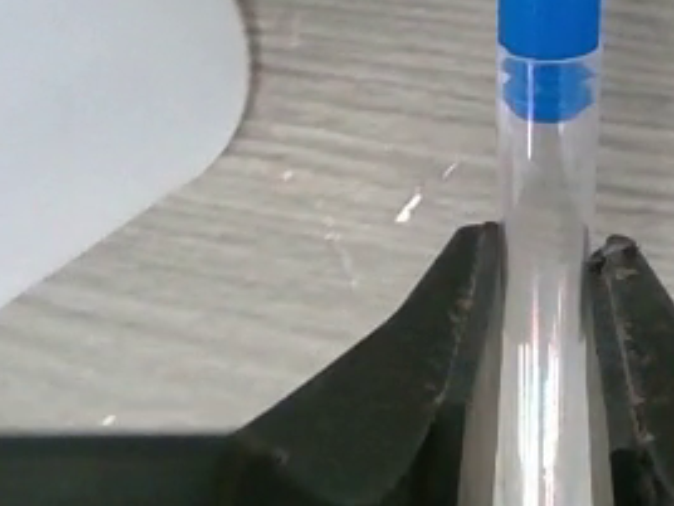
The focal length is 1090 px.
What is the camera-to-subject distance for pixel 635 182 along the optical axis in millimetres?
192

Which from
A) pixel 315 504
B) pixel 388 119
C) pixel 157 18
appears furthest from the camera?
pixel 388 119

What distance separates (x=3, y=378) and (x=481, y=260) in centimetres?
17.8

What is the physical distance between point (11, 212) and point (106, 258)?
0.306 ft

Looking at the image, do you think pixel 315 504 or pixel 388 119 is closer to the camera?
pixel 315 504

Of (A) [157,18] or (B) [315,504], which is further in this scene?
(A) [157,18]

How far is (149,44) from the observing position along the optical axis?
182 millimetres

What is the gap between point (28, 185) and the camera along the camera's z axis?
6.22 inches

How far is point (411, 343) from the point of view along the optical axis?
104mm

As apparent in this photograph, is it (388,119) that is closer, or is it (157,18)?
(157,18)

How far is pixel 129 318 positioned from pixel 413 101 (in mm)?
88

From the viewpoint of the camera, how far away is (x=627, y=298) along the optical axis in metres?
0.112

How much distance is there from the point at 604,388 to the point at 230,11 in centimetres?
13.3

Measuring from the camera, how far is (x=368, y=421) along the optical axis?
0.283 feet

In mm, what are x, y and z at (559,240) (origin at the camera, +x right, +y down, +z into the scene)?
(28, -1, 135)

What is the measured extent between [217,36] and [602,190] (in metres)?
0.075

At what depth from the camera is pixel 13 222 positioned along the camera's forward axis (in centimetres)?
15.9

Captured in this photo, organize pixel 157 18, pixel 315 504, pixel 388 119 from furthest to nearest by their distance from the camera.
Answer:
pixel 388 119, pixel 157 18, pixel 315 504

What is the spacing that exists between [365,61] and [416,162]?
0.070ft

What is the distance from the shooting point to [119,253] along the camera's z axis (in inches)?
9.78

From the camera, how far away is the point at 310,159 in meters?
0.219

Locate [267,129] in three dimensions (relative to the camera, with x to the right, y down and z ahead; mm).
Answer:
(-13, -24, 220)

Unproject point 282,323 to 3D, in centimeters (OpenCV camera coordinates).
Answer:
(-1.0, 1.4, 23.8)
